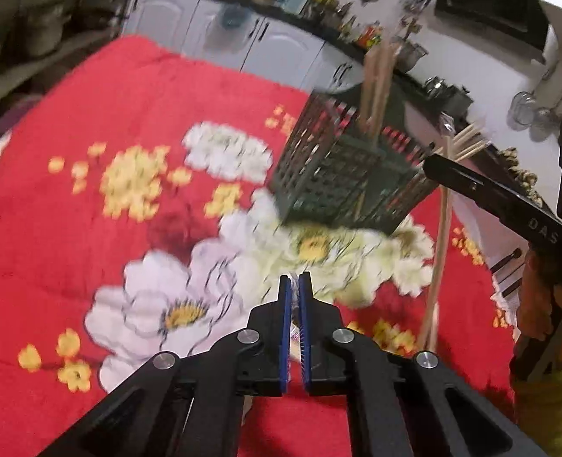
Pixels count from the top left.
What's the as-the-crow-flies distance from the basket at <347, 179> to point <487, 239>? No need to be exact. Around 47 cm.
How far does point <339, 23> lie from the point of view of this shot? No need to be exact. The camera is 160 cm from point <339, 23>.
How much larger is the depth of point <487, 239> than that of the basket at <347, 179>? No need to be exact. Approximately 22 cm.
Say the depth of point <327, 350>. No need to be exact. 7 cm from the camera.
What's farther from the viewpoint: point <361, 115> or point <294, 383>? Point <361, 115> is further away.
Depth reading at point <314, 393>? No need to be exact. That's 6 cm.
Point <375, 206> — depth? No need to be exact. About 30 cm from the camera.
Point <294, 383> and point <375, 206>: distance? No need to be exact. Approximately 22 cm.
